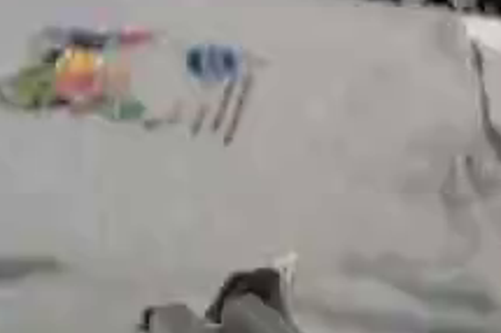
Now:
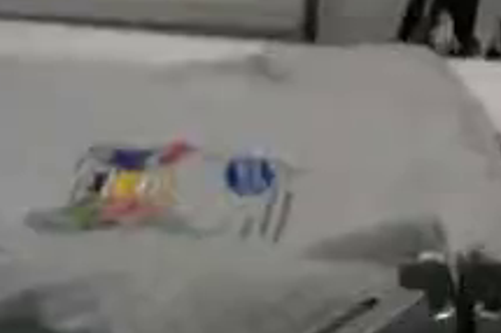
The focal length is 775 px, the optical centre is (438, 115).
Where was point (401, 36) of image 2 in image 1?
out of view
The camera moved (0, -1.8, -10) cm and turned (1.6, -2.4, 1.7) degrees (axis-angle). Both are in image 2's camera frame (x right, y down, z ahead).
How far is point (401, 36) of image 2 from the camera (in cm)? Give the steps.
In image 1: out of view, so can't triangulate
Depth ~ 142.2 cm
